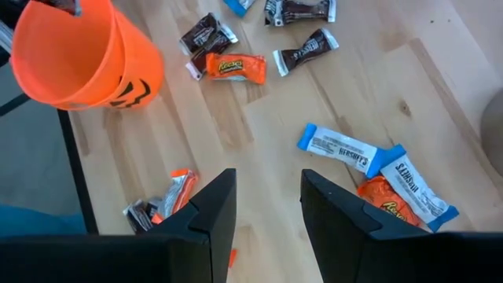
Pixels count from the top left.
> How long is the orange wrapper at (233,67) at its longest point? Answer in a sentence.
Lengthwise, the orange wrapper at (233,67) comes in at around 77 mm.
> Work out how far the orange wrapper at (233,67) is from the dark brown candy bar at (320,43). Answer in a sentence.
The distance from the orange wrapper at (233,67) to the dark brown candy bar at (320,43) is 108 mm.
